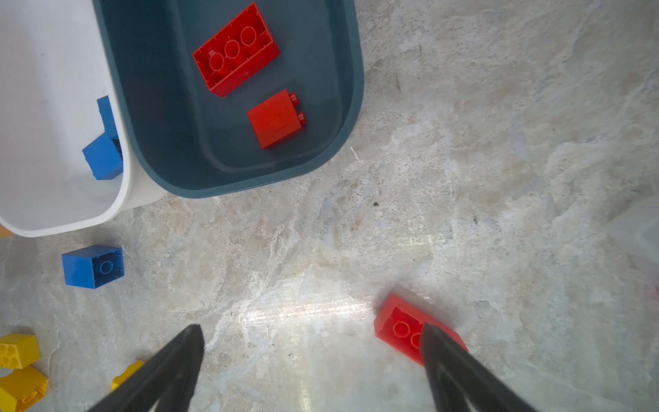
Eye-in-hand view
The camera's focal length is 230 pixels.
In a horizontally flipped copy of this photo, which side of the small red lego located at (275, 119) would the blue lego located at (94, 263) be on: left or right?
right
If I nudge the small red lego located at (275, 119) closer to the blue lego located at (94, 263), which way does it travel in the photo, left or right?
left
